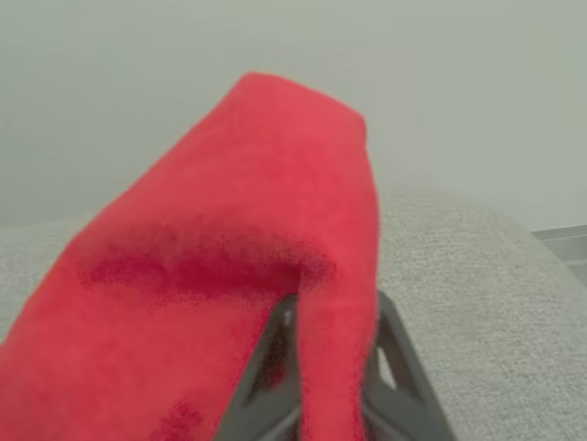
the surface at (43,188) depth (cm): 58.0
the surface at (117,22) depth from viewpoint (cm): 51.6
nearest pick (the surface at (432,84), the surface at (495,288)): surface at (495,288)
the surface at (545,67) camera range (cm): 62.7
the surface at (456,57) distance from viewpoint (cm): 59.3
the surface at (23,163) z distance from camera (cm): 56.4
